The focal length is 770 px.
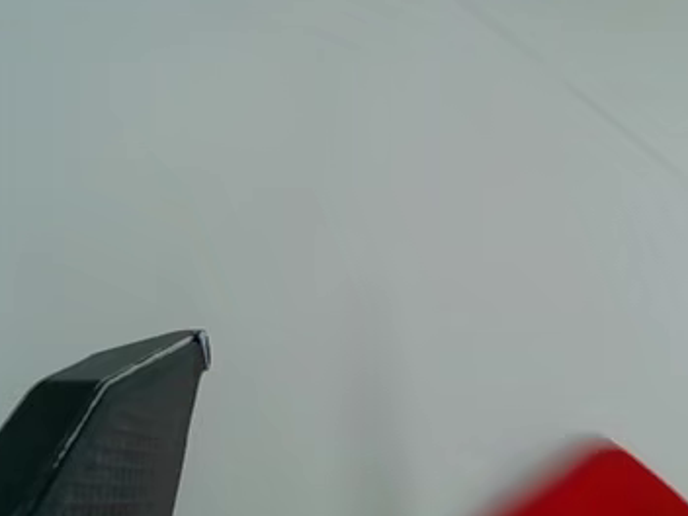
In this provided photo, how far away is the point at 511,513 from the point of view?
0.20 m

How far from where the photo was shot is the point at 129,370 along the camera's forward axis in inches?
3.22

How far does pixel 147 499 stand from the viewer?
0.08m

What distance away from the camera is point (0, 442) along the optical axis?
0.07 meters

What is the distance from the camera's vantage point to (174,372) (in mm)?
95

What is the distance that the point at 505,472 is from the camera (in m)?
0.21

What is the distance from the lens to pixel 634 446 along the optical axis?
21.5 cm

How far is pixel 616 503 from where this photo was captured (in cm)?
20.0

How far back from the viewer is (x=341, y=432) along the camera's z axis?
0.686ft
